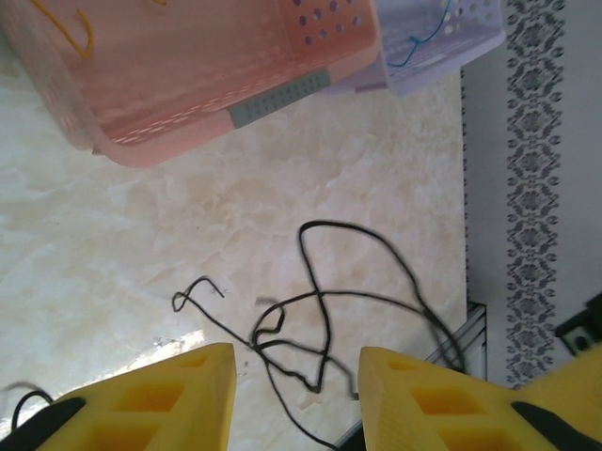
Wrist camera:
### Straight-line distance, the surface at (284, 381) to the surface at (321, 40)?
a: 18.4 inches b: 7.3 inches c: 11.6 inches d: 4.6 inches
c: 11.6 inches

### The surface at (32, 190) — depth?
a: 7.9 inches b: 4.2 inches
a: 7.9 inches

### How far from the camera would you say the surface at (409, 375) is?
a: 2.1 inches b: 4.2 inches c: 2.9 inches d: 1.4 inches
c: 2.9 inches

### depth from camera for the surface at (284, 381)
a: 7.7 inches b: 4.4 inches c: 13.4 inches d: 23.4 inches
c: 13.4 inches

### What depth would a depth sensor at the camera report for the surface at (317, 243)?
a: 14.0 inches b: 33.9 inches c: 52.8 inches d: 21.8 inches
a: 14.0 inches

